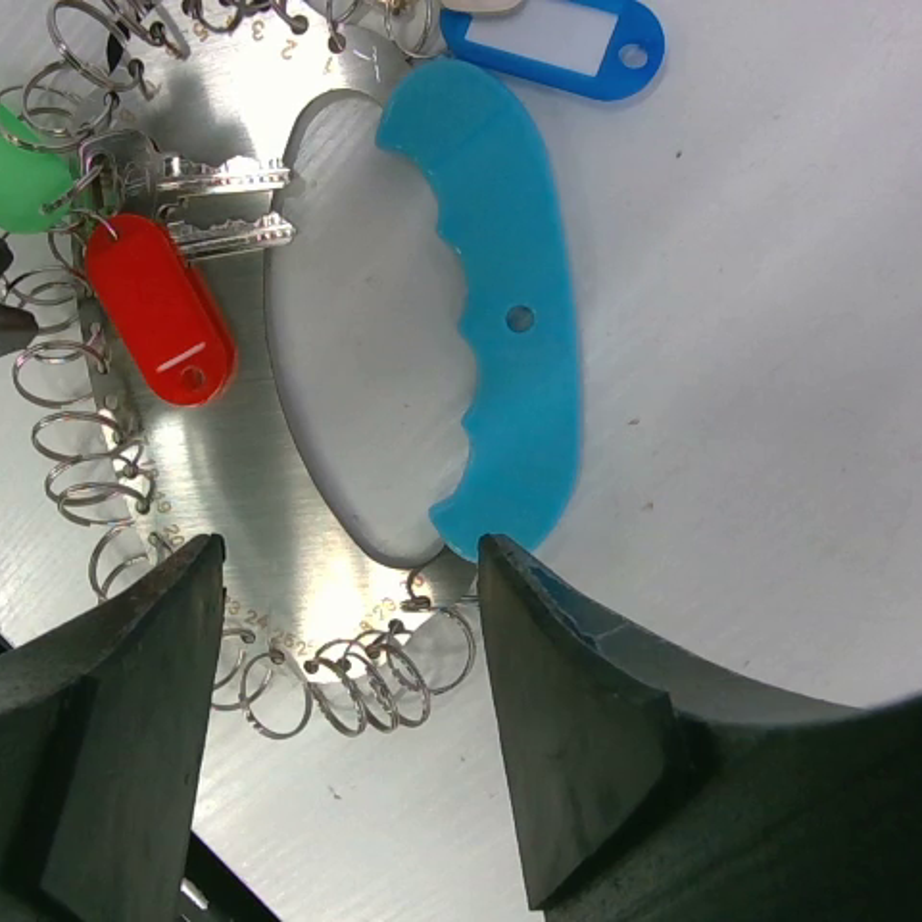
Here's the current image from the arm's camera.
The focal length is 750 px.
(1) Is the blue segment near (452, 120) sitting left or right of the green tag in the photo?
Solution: right
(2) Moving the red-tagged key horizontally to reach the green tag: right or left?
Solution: left
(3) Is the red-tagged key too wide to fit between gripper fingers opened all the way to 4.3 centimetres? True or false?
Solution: false
